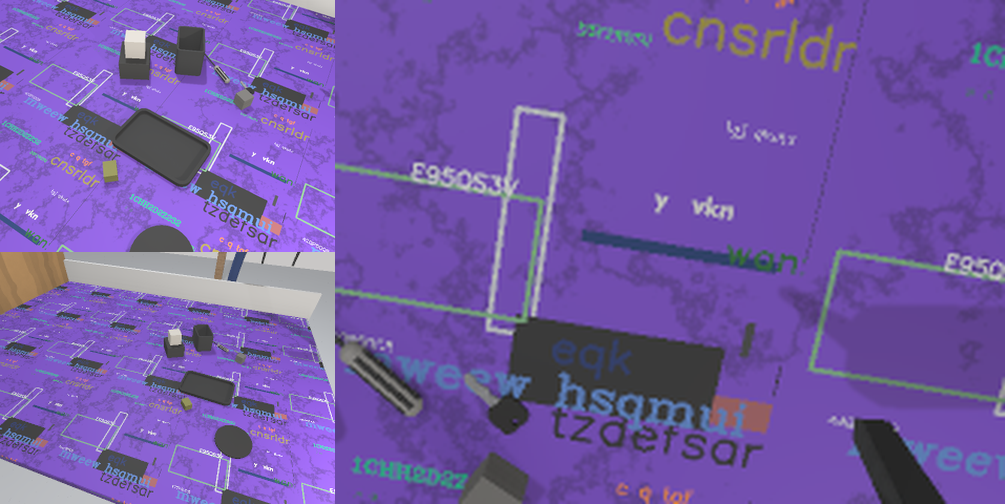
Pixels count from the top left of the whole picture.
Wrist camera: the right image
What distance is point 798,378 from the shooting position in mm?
508

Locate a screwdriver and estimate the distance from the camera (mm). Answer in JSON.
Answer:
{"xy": [361, 360], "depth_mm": 482}

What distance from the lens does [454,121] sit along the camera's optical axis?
0.454 metres

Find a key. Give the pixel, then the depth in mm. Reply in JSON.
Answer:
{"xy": [499, 408], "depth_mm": 506}

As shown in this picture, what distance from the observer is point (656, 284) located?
1.599 ft

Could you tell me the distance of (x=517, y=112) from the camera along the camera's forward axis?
454 mm

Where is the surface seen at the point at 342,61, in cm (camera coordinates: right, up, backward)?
(-18.4, 10.7, -44.2)

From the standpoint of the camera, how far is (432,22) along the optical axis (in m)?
0.437

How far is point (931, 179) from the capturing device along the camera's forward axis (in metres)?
0.472

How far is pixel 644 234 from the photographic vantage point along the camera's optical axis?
1.566 feet

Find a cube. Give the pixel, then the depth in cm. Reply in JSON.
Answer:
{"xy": [492, 493], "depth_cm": 49.3}

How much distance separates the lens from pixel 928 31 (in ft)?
1.466

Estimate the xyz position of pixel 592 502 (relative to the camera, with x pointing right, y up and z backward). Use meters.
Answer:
(-0.050, -0.160, -0.531)
